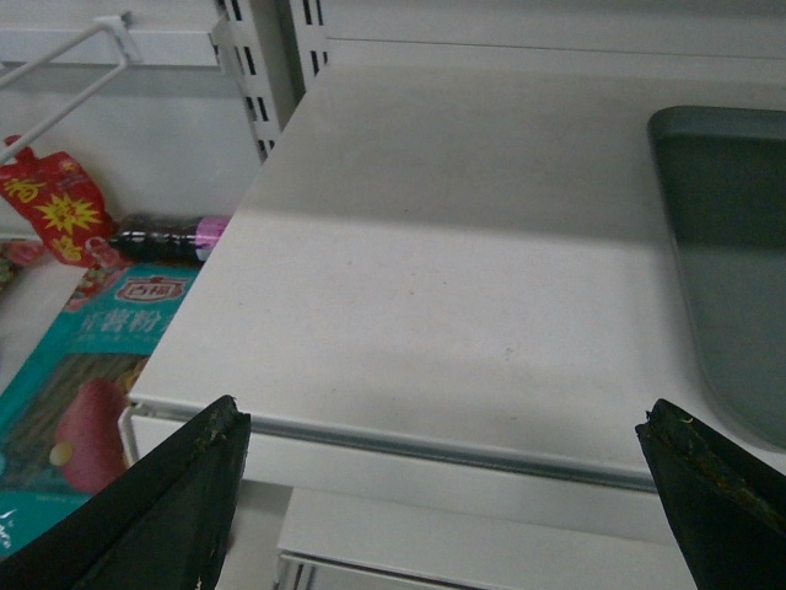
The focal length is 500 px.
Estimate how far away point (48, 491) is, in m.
0.413
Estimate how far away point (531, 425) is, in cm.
22.2
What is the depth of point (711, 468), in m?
0.081
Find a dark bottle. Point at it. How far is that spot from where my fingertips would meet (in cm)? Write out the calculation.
Where the fingertips would meet: pixel (445, 416), depth: about 10.0 cm
Dark bottle: pixel (166, 231), depth: about 60.0 cm
Forward = object depth - fingertip depth = 60.0 - 10.0 = 50.0 cm
Right of the fingertips: about -29.5 cm
Down from the fingertips: about -11.1 cm
Distance = sqrt(forward^2 + right^2 + down^2) = sqrt(50.0^2 + (-29.5)^2 + (-11.1)^2) = 59.1 cm
